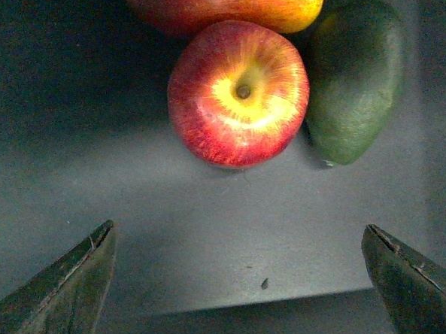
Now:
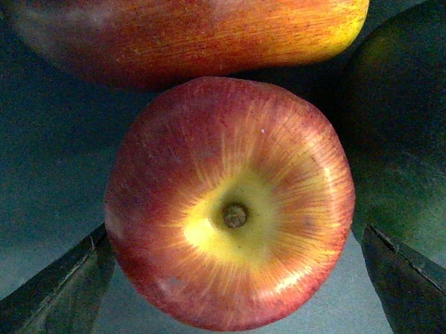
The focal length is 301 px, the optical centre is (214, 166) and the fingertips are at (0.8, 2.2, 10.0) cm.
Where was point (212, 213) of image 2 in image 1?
[231, 88]
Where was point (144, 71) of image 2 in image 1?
[199, 18]
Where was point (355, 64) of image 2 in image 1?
[315, 35]
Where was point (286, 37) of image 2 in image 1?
[277, 7]
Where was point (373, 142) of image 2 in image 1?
[324, 72]
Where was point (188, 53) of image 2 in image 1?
[224, 9]
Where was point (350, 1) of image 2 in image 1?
out of view
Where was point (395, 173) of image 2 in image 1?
[333, 86]
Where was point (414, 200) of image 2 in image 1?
[343, 101]
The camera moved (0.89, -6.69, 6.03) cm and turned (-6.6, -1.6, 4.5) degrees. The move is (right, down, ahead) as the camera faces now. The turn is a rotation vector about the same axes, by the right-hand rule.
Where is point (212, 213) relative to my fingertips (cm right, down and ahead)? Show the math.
In image 1: (231, 88)
Lens distortion: small
Without the rotation = (231, 88) rotated by (6.6, 1.6, -4.5) degrees = (232, 48)
Shift in y = 48 − 213 = -165 px
Pixels from centre = 48 − 166 = -118 px
Depth = (focal length × move down − pixels from centre × move ahead) / shift = (301 × (-6.69) − (-118) × 6.03) / (-165) = (-2013.69 − (-711.54)) / (-165) = -1302.15 / (-165) = 7.9 cm
Right of the camera = (x − centre x) × depth / focal length = (212 − 214) × 7.9 / 301 = -0.1 cm
Down from the camera = (y − centre y) × depth / focal length = (213 − 166) × 7.9 / 301 = 1.2 cm
From the fingertips = (right, down, depth) − fingertips = (-0.1, 1.2, 7.9) − (0.8, 2.2, 10.0) = (-0.9, -1.0, -2.1) cm
Would closing now pinch that exact spot? no
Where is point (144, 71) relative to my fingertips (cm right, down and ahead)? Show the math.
In image 1: (199, 18)
Lens distortion: small
Without the rotation = (199, 18) rotated by (6.6, 1.6, -4.5) degrees = (193, -26)
Shift in y = -26 − 71 = -97 px
Pixels from centre = -26 − 166 = -192 px
Depth = (focal length × move down − pixels from centre × move ahead) / shift = (301 × (-6.69) − (-192) × 6.03) / (-97) = (-2013.69 − (-1157.76)) / (-97) = -855.93 / (-97) = 8.8 cm
Right of the camera = (x − centre x) × depth / focal length = (144 − 214) × 8.8 / 301 = -2.0 cm
Down from the camera = (y − centre y) × depth / focal length = (71 − 166) × 8.8 / 301 = -2.8 cm
From the fingertips = (right, down, depth) − fingertips = (-2.0, -2.8, 8.8) − (0.8, 2.2, 10.0) = (-2.8, -5.0, -1.2) cm
Would closing now pinch that exact spot? no
